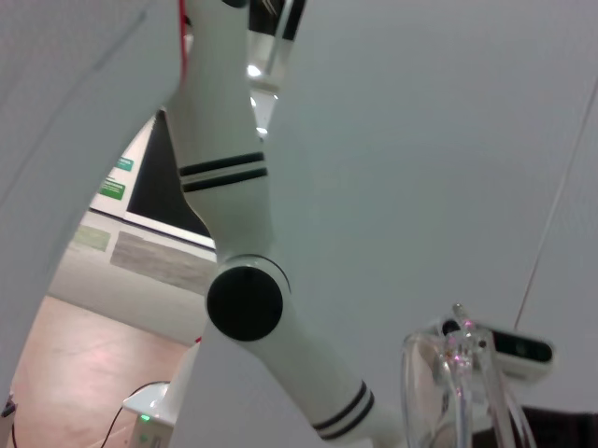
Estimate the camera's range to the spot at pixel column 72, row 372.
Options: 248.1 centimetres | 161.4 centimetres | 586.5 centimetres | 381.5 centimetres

248.1 centimetres

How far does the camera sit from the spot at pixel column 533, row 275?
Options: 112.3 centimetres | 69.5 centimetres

69.5 centimetres

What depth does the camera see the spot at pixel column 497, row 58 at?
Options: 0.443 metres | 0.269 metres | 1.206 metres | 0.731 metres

0.731 metres

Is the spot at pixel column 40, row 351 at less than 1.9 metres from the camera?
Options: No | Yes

No

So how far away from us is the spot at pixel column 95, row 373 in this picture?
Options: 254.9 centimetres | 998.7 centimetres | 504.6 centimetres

254.9 centimetres

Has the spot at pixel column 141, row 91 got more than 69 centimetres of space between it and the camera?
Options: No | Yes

No

